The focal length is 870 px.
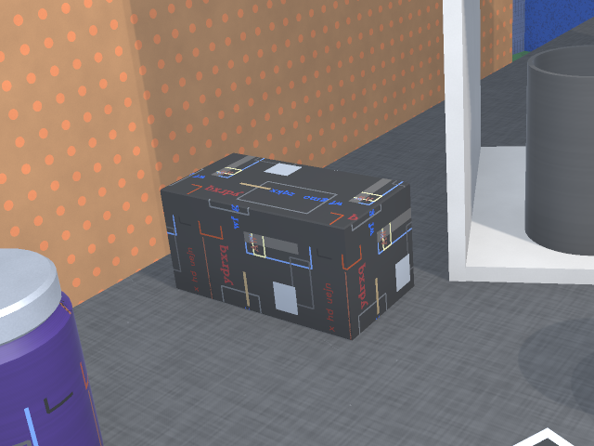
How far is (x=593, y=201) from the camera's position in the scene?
0.514 meters

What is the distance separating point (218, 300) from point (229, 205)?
2.78 inches

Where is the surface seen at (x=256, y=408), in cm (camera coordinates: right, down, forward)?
(-2.0, 9.3, 43.7)

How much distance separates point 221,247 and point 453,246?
140mm

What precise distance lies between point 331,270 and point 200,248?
0.097 m

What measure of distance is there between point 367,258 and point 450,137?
3.41 inches

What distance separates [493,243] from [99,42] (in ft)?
1.196

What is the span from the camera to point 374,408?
16.83 inches

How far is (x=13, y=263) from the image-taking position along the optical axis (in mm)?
380

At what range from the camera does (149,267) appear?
59.5cm

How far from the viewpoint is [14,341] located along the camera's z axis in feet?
1.144

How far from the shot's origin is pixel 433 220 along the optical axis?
62.1cm

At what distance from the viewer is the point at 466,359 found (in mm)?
459

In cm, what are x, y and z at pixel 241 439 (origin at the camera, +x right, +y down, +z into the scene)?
(-2.6, 10.3, 41.6)

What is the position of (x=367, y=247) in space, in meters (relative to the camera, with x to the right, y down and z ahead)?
(0.039, 0.014, 0.480)

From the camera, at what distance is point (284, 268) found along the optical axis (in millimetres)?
495

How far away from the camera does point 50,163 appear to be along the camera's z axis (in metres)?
0.698
